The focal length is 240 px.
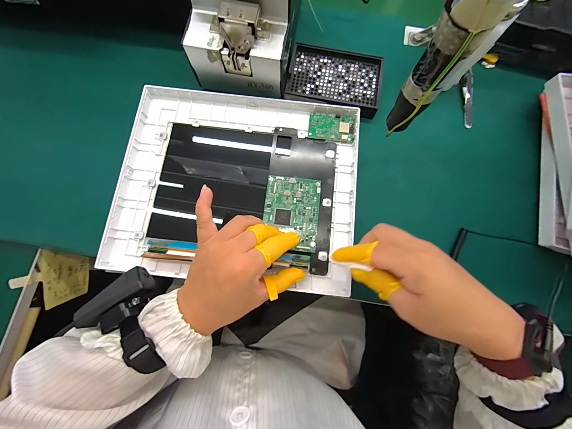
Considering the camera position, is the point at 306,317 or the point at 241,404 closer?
the point at 241,404

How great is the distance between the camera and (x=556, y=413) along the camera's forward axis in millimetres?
193

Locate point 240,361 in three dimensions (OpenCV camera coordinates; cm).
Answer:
(-5.9, 19.2, 31.9)

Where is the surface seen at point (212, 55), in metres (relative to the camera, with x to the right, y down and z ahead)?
(-0.092, -0.198, 0.304)

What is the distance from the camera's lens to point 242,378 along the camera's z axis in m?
0.29

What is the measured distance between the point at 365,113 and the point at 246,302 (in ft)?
1.01

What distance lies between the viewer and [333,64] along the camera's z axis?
372 mm

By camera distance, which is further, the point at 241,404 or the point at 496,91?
the point at 496,91

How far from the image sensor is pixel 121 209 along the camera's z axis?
31.9cm

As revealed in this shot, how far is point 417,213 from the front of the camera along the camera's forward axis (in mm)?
339

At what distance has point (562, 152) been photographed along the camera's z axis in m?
0.32

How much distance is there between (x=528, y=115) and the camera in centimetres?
36.8

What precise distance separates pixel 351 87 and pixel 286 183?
0.601ft

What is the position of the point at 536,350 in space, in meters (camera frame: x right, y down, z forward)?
(0.187, 0.101, 0.182)

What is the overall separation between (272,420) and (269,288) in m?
0.12

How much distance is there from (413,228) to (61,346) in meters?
0.41

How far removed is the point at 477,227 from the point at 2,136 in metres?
1.02

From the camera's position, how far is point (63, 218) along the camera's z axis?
0.82m

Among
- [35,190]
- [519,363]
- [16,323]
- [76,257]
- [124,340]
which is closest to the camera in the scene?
[519,363]

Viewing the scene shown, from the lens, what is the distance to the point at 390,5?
1.313ft

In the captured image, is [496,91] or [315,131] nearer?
[315,131]

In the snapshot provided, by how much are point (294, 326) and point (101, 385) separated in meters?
0.30

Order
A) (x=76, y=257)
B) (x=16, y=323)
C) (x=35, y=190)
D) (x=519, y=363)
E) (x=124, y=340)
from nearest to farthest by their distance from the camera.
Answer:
(x=519, y=363)
(x=124, y=340)
(x=16, y=323)
(x=76, y=257)
(x=35, y=190)
